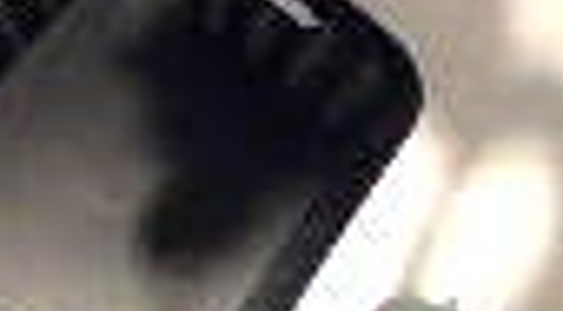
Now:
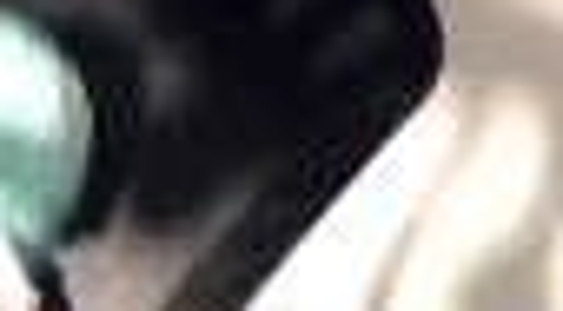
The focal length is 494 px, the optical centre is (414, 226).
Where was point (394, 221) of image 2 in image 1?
[411, 232]
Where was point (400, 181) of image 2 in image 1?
[412, 199]
